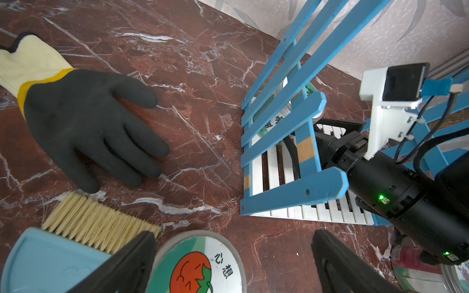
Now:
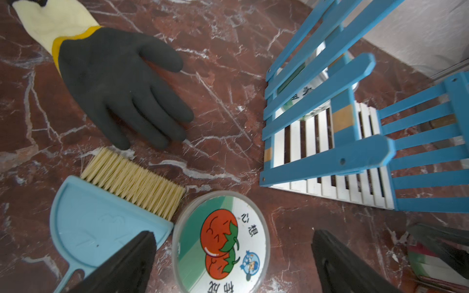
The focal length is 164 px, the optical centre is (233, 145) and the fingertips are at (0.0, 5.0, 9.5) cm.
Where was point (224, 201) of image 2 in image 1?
[195, 242]
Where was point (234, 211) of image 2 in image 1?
[207, 252]
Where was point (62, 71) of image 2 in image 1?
[27, 116]
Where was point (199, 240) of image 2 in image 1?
[169, 291]
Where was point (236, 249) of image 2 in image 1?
out of view
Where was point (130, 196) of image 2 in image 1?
[98, 243]
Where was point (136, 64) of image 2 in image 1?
[109, 103]
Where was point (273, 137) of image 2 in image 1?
[251, 164]
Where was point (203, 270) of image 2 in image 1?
out of view
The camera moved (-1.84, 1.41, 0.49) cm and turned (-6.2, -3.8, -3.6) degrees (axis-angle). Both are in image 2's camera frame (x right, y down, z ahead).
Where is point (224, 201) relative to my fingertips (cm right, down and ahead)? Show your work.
Same point in image 1: (195, 242)
Lens distortion: small
Corrected for the turn = (195, 242) rotated by (6.2, 3.8, 3.6) degrees = (203, 216)
Shift in x = 203 - 224 = -21 px
Pixels from centre = 203 - 233 = -30 px
Depth = (focal length * move right - pixels from centre * move ahead) / shift = (164 * (-1.84) - (-30) * 0.49) / (-21) = (-301.76 - (-14.7)) / (-21) = -287.06 / (-21) = 13.7 cm
Right of the camera ~ -0.8 cm
Down from the camera ~ 4.3 cm
Offset = (right, down, depth) - fingertips = (-0.8, 4.3, 13.7) - (0.0, 5.0, 9.5) = (-0.8, -0.7, 4.2) cm
Between the fingers? no
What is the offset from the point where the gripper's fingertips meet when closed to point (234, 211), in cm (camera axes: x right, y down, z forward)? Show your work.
Same point in image 1: (207, 252)
Lens distortion: small
Corrected for the turn = (207, 252) rotated by (6.2, 3.8, 3.6) degrees = (214, 226)
Shift in x = 214 - 234 = -20 px
Pixels from centre = 214 - 233 = -19 px
Depth = (focal length * move right - pixels from centre * move ahead) / shift = (164 * (-1.84) - (-19) * 0.49) / (-20) = (-301.76 - (-9.31)) / (-20) = -292.45 / (-20) = 14.6 cm
Right of the camera ~ 0.1 cm
Down from the camera ~ 5.5 cm
Offset = (right, down, depth) - fingertips = (0.1, 5.5, 14.6) - (0.0, 5.0, 9.5) = (0.1, 0.5, 5.1) cm
Between the fingers? no
